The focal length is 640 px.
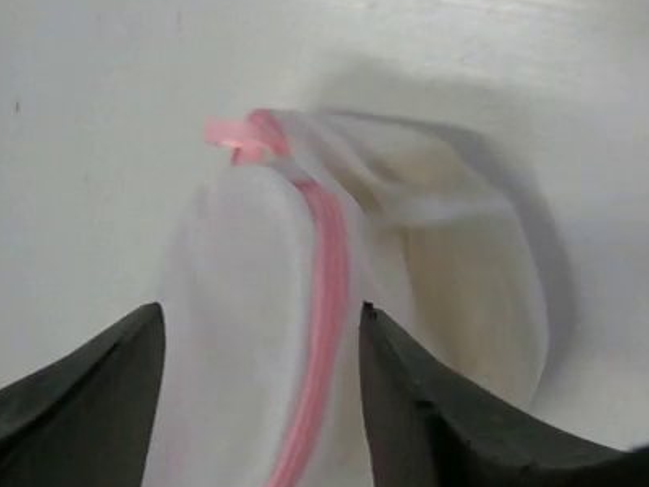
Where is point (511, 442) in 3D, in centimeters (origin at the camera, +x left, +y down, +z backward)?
(-2.2, 2.3, -7.6)

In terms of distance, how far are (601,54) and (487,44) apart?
4.5cm

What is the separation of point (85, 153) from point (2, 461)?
0.384 meters

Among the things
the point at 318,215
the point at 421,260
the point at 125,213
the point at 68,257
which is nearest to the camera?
the point at 318,215

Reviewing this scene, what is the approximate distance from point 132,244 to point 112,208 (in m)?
0.027

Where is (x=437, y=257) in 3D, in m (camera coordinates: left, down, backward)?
(-0.041, 0.005, -0.238)

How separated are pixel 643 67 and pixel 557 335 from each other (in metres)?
0.121

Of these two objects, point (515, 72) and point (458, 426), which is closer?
point (458, 426)

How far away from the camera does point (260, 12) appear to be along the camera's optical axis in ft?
1.061

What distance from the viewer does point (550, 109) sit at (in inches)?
10.71

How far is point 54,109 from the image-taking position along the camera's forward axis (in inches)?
16.51

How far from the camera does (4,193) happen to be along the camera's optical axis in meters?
0.475

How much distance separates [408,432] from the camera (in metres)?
0.095

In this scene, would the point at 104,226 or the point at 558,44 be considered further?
the point at 104,226

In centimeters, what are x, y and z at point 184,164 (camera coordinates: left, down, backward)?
(8.5, -4.7, -37.8)

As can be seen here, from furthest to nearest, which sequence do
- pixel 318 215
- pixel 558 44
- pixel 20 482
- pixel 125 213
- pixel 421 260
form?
1. pixel 125 213
2. pixel 558 44
3. pixel 421 260
4. pixel 318 215
5. pixel 20 482

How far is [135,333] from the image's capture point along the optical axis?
0.397ft

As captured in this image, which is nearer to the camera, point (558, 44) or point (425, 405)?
point (425, 405)

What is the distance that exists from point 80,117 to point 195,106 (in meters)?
0.100

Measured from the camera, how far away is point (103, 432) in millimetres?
101

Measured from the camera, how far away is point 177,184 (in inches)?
15.16

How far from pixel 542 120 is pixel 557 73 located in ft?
0.065

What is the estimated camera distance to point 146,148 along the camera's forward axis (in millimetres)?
389
